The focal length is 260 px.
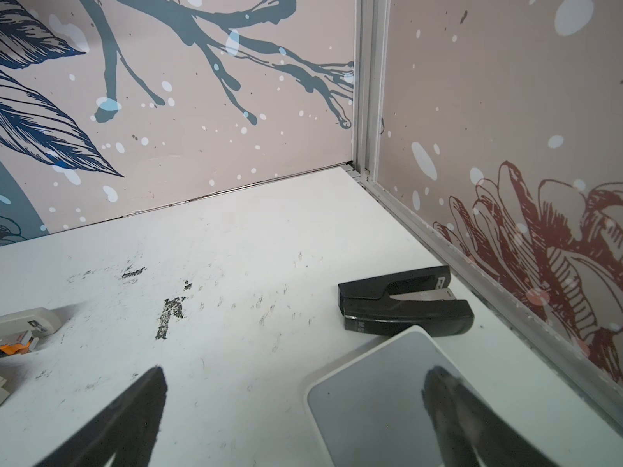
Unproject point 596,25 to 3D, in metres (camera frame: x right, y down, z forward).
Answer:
(0.196, -0.134, 0.193)

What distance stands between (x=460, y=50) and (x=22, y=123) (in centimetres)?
57.5

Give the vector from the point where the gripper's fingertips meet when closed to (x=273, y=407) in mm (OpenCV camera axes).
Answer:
(-23, 69, 96)

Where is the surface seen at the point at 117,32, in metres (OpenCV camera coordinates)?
(-0.262, -0.252, 0.334)

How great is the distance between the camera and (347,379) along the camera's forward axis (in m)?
0.183

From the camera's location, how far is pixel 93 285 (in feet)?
0.958

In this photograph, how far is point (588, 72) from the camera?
203mm

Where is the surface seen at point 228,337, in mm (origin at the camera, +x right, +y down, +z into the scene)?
(-76, 89, 235)

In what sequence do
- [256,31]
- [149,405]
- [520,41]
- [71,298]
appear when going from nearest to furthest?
[149,405] < [520,41] < [71,298] < [256,31]

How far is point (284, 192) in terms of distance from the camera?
435mm

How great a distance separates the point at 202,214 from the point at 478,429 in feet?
1.300

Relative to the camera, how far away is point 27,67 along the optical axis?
320mm

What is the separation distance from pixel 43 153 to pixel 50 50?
0.451 feet

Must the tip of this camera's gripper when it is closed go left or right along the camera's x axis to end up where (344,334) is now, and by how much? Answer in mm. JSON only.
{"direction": "right", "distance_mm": 34}

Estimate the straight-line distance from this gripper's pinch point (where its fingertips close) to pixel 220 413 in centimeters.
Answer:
13.4

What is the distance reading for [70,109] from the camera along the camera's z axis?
1.168 feet

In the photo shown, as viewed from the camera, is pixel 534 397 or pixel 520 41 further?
pixel 520 41

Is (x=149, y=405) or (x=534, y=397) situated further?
(x=534, y=397)

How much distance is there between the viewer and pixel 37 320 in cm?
22.8

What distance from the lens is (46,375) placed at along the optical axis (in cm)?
21.3

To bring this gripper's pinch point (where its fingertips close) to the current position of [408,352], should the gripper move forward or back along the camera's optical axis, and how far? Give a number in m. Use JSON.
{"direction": "forward", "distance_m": 0.099}

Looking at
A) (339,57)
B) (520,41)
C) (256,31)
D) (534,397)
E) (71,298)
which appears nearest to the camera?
(534,397)

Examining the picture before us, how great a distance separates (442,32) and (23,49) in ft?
1.704

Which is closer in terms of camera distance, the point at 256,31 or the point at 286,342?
the point at 286,342

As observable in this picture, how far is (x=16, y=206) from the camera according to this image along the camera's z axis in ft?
1.261

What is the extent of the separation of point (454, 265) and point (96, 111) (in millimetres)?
541

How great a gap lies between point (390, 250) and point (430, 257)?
4.2 cm
